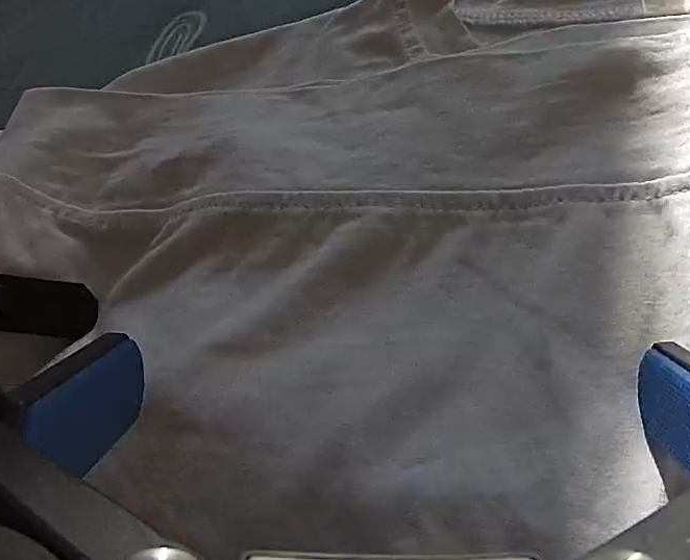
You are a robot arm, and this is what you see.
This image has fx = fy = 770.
- Need depth of the spot at pixel (20, 476) from the camera.
[1] 2.9 centimetres [2] 11.8 centimetres [3] 4.6 centimetres [4] 7.4 centimetres
- 4
- At what distance from the camera does the spot at pixel (432, 431) appear?
[1] 7.3 centimetres [2] 16.3 centimetres [3] 10.9 centimetres [4] 24.3 centimetres
- 2
- Taking 58 centimetres as the threshold, is the spot at pixel (70, 66) beyond it from the camera?
[1] Yes [2] No
- 2
- What's the camera's distance to the spot at pixel (298, 290)?
[1] 31.1 centimetres [2] 20.2 centimetres
- 2
